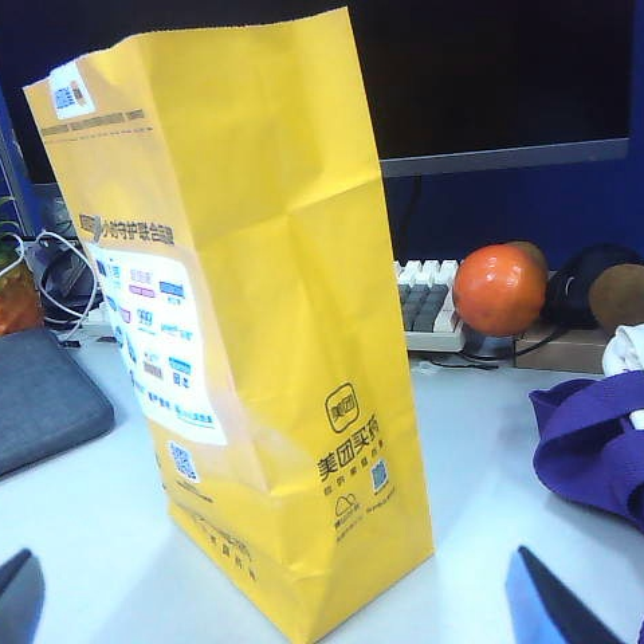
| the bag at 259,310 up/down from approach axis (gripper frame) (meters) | down by 0.040 |
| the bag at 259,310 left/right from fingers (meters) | left by 0.023 |
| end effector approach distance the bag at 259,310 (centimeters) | 14.4 |
